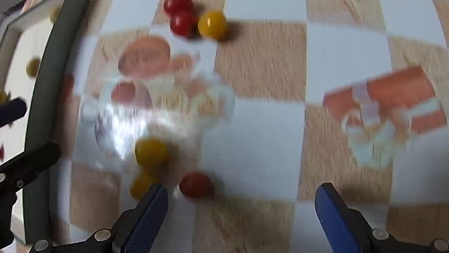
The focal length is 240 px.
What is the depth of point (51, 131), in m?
0.19
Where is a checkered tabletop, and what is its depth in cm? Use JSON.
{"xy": [342, 49], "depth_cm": 15.2}
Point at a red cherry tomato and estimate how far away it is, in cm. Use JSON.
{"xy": [196, 184], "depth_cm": 13.8}
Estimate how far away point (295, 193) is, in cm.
14.2
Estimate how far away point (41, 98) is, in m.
0.18
